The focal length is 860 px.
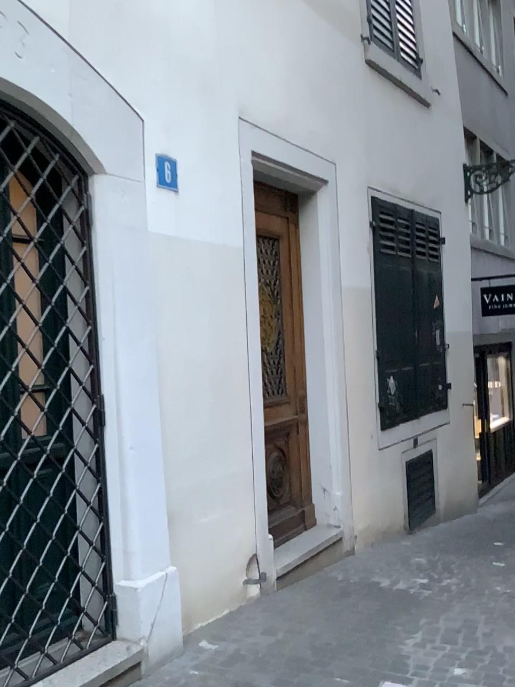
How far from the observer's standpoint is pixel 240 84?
504cm

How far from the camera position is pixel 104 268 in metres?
3.82

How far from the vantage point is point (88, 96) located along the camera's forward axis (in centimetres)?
375

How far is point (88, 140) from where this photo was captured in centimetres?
373

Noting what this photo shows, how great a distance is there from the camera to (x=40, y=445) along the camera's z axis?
11.6 feet

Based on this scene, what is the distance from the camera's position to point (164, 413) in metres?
4.32

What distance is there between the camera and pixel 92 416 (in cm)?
373

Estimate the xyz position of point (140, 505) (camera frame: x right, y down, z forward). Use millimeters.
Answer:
(-556, 768, 4037)

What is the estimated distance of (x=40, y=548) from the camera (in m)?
3.54

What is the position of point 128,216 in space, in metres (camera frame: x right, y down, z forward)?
(-0.60, -0.59, 4.01)

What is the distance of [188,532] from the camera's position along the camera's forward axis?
4.56 m

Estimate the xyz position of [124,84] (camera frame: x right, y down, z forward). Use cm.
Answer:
(-62, -120, 399)
